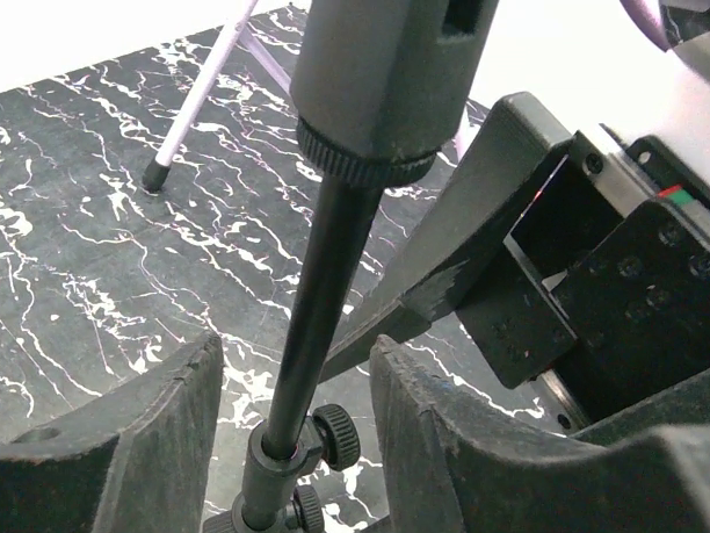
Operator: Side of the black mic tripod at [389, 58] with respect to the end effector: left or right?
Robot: It's right for the black mic tripod at [389, 58].
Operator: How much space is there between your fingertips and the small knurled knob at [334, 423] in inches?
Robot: The gap is 1.6 inches.
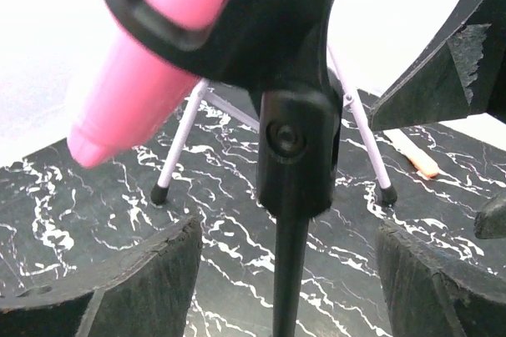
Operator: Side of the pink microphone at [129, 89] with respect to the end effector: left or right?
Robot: It's left for the pink microphone at [129, 89].
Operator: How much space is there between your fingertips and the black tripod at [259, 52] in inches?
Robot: The gap is 3.3 inches.
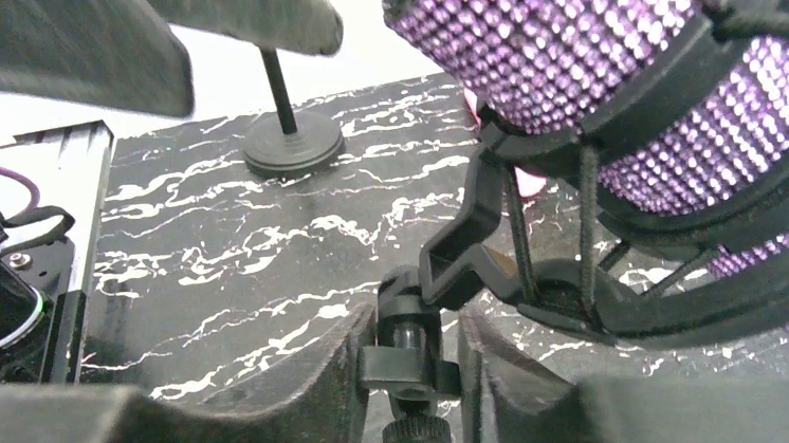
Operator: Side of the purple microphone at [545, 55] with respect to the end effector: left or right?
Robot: It's right for the purple microphone at [545, 55].
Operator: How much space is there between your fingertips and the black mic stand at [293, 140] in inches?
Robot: The gap is 16.2 inches.
